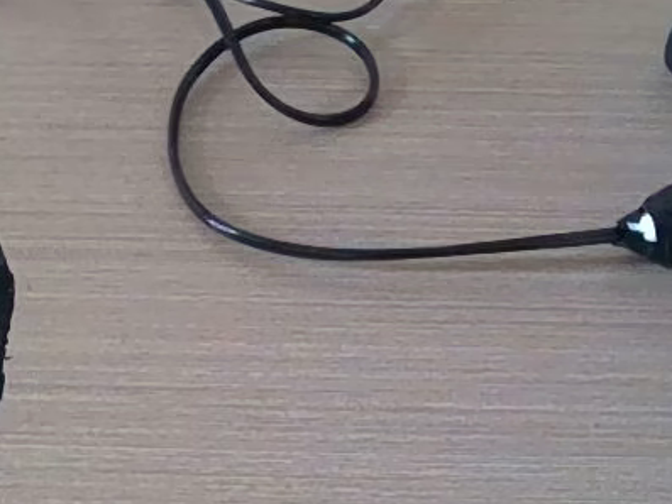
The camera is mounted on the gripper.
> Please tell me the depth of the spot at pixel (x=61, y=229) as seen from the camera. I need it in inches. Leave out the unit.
13.3
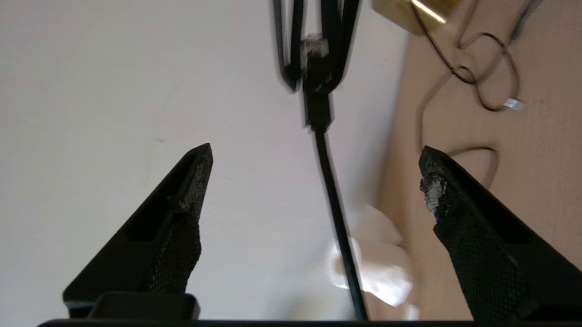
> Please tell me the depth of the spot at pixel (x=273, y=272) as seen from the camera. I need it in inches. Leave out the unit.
17.8
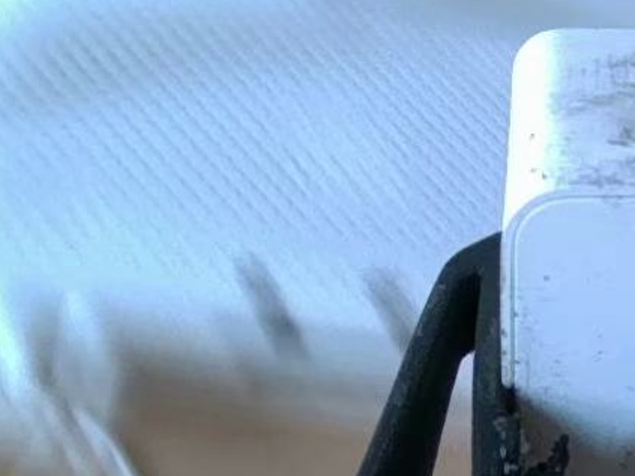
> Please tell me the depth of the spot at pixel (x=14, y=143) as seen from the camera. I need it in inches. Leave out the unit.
9.3
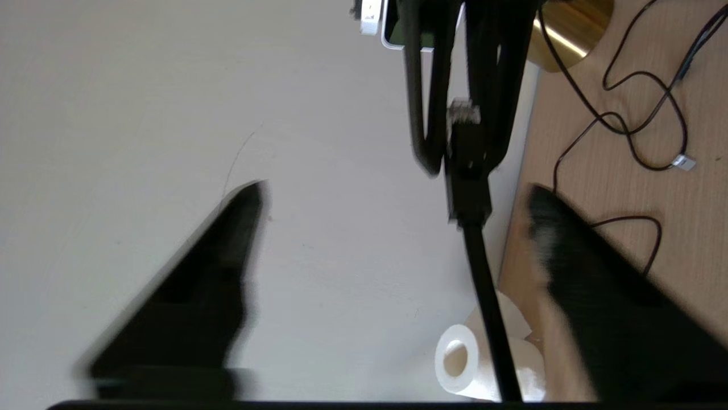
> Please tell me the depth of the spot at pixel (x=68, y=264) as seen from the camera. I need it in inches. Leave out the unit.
14.5
